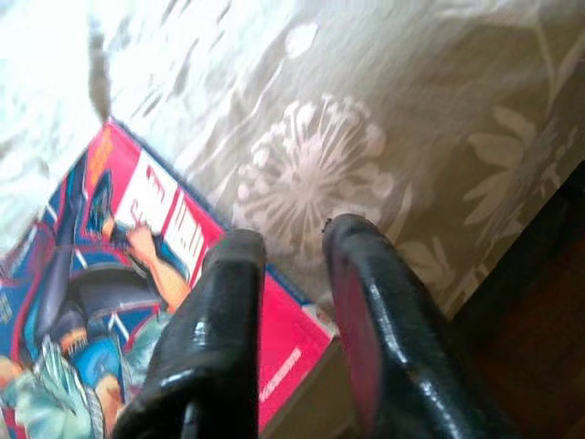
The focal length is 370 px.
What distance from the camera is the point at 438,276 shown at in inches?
7.38

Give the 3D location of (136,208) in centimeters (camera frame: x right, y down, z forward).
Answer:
(-9.1, -0.4, 21.4)

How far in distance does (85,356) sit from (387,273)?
176 mm

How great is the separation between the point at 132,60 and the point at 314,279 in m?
0.26

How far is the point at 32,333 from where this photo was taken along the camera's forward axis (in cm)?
20.5

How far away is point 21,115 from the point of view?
1.310 feet

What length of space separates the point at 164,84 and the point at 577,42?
0.805 feet

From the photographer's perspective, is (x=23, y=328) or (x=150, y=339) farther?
(x=23, y=328)

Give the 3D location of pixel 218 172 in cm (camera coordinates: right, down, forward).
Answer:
(-4.0, -2.3, 20.0)

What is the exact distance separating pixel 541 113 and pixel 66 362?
26.7 centimetres

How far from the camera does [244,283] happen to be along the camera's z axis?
0.07m

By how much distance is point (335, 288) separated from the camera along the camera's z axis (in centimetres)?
9.5

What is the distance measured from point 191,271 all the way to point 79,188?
11.9 cm

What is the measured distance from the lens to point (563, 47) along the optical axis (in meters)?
0.17

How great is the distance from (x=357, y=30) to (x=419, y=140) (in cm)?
6.8

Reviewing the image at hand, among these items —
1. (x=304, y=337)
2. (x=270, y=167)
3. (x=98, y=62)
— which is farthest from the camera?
(x=98, y=62)

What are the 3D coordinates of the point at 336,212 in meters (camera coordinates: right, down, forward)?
(0.022, -0.001, 0.171)

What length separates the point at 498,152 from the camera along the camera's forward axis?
0.17 m

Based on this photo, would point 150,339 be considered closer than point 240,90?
Yes

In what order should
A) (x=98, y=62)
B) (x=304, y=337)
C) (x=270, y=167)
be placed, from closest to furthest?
(x=304, y=337) < (x=270, y=167) < (x=98, y=62)

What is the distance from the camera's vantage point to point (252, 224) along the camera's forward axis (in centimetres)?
18.0

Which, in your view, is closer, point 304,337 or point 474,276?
point 304,337

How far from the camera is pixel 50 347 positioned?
0.20 meters
